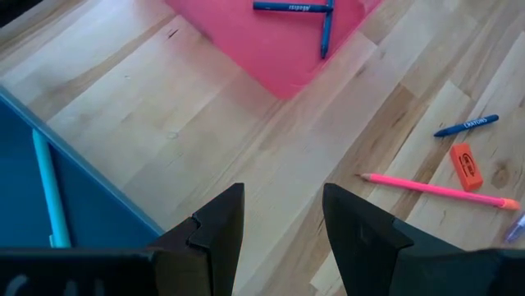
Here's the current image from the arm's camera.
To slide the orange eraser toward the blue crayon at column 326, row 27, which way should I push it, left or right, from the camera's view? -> Left.
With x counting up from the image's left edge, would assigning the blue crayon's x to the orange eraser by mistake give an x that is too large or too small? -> Too small.
